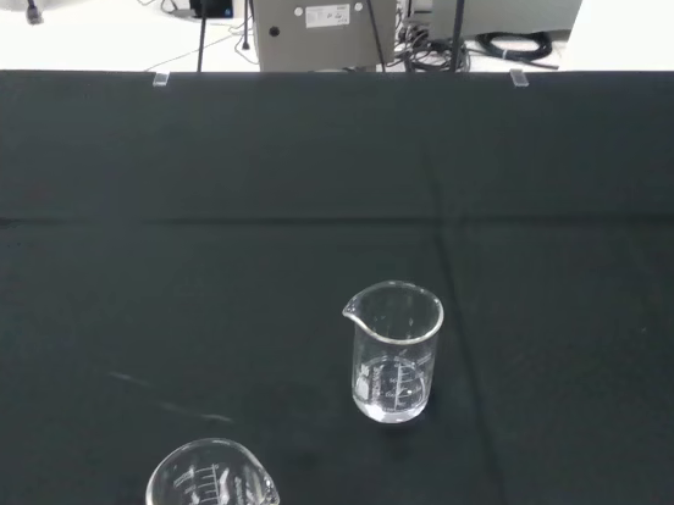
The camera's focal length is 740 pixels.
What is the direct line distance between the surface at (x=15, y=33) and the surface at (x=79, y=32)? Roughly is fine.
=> 21 cm
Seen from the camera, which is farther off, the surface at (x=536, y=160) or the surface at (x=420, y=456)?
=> the surface at (x=536, y=160)
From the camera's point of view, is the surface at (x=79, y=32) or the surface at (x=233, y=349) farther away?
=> the surface at (x=79, y=32)
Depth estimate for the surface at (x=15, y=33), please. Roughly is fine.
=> 253 cm
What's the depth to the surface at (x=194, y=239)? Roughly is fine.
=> 77 cm
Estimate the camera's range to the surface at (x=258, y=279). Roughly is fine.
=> 72 cm
